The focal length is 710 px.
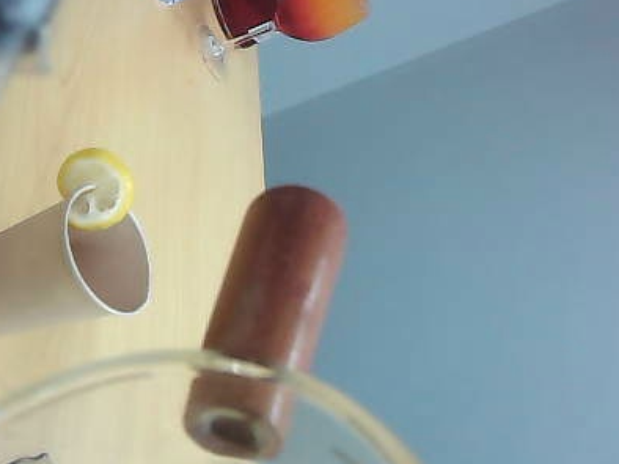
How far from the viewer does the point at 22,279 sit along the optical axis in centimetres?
35.4

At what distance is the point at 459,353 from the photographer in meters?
1.896

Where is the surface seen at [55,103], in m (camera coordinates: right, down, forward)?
(-0.193, -0.098, 0.538)

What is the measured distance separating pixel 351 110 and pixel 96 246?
2.251 metres

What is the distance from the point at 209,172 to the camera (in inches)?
30.79

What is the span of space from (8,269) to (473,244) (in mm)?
1807

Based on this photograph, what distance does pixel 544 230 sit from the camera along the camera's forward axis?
1.976m

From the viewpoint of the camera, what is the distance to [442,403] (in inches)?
72.54

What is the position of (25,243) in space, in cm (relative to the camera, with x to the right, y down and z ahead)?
(-14.4, 0.6, 35.6)

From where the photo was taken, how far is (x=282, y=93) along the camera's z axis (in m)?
2.717

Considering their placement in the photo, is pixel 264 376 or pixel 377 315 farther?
pixel 377 315

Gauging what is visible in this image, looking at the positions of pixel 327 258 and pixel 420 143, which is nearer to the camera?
pixel 327 258

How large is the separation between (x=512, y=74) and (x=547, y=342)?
0.938 m

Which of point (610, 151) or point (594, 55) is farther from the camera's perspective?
point (594, 55)

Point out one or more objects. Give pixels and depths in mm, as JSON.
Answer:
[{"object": "reddish-brown handle", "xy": [267, 313], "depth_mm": 102}, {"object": "lemon slice", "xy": [90, 181], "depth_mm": 377}]

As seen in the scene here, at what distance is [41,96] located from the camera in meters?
0.522

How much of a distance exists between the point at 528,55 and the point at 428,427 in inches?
48.83

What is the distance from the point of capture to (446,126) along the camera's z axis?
92.33 inches
